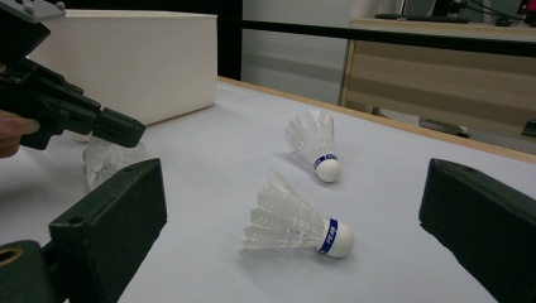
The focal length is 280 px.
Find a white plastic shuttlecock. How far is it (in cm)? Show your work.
Pixel: (310, 130)
Opposite edges: (294, 150), (334, 143)
Size in the image = √((334 - 294)² + (150 - 143)²) = 41 px
Physical size ≈ 4.5 cm
Distance from the camera = focal length · physical size / size in the image = 280 · 4.5 / 41 = 30.7 cm
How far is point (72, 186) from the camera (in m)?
0.269
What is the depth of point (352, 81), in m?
1.502
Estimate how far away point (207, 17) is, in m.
0.407
